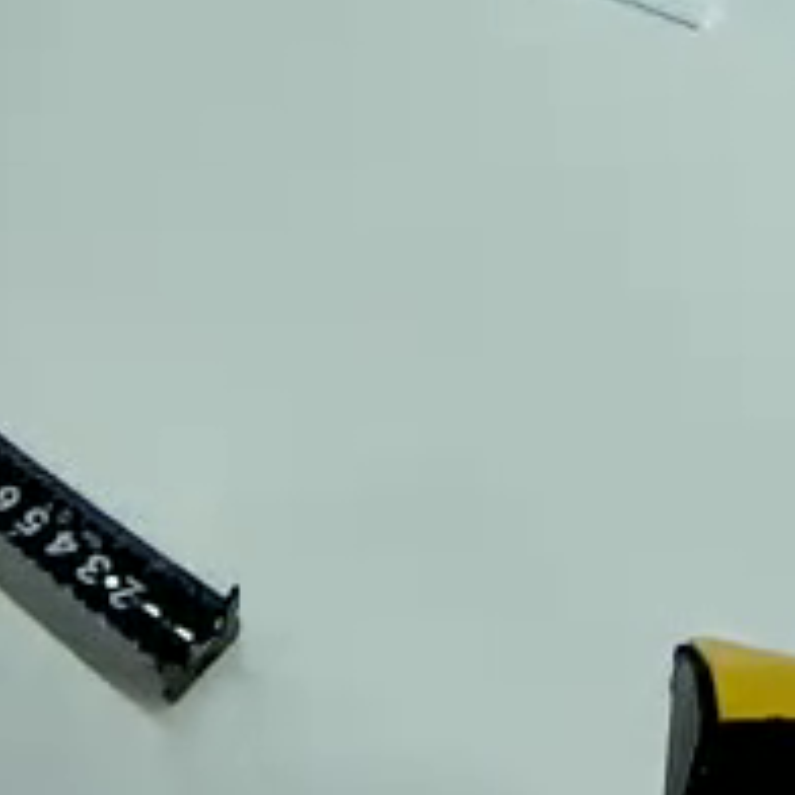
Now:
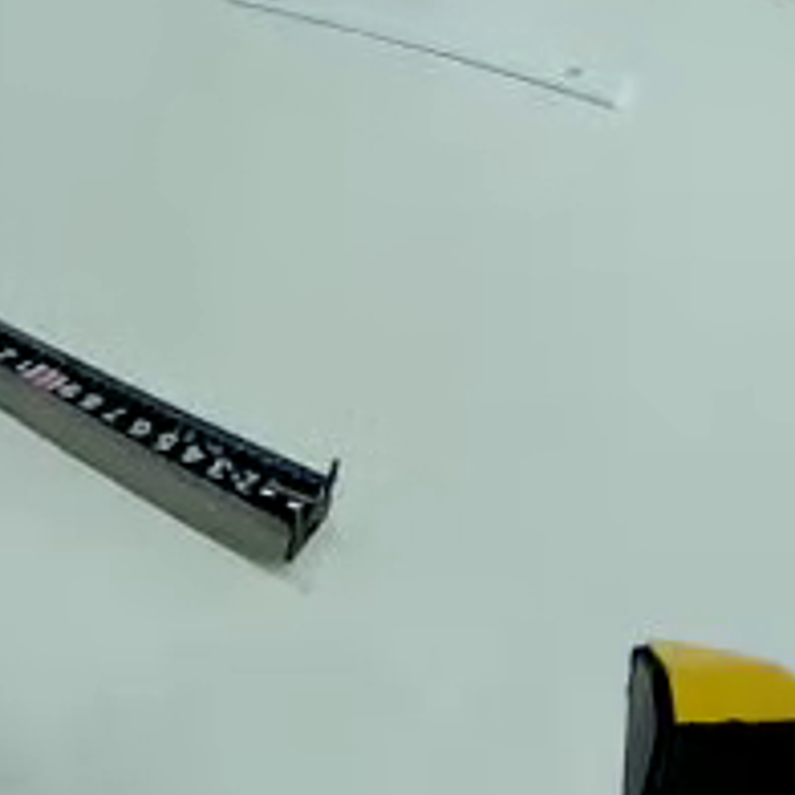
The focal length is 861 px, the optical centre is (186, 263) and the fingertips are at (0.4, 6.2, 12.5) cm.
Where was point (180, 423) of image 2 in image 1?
[55, 497]
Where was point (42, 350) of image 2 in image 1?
out of view
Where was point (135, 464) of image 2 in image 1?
out of view
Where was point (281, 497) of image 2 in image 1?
[167, 618]
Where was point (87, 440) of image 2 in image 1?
out of view
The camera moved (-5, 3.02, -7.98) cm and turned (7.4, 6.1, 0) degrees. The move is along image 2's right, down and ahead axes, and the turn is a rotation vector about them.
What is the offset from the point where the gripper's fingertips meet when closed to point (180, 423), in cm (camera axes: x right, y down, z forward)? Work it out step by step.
In image 1: (55, 497)
Lens distortion: small
Without the rotation = (55, 497) rotated by (-7.4, -6.1, 0) degrees = (-49, 629)
Parallax in x = -49 - 180 = -229 px
Pixels from centre = -49 - 186 = -235 px
Depth = (focal length * move right - pixels from centre * move ahead) / parallax = (861 * (-5) - (-235) * (-7.98)) / (-229) = (-4305 - 1875.3) / (-229) = -6180.3 / (-229) = 27.0 cm
Right of the camera = (x - centre x) * depth / focal length = (180 - 186) * 27.0 / 861 = -0.2 cm
Down from the camera = (y - centre y) * depth / focal length = (423 - 263) * 27.0 / 861 = 5.0 cm
Offset = (right, down, depth) - fingertips = (-0.2, 5.0, 27.0) - (0.4, 6.2, 12.5) = (-0.6, -1.2, 14.5) cm
Between the fingers? no
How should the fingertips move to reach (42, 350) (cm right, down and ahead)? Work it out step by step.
In image 1: out of view, so can't triangulate
Depth ~ 29.6 cm
Right of the camera = (x - centre x) * depth / focal length = (42 - 186) * 29.6 / 861 = -5.0 cm
Down from the camera = (y - centre y) * depth / focal length = (350 - 263) * 29.6 / 861 = 3.0 cm
Offset = (right, down, depth) - fingertips = (-5.0, 3.0, 29.6) - (0.4, 6.2, 12.5) = (-5.4, -3.2, 17.1) cm
Between the fingers? no
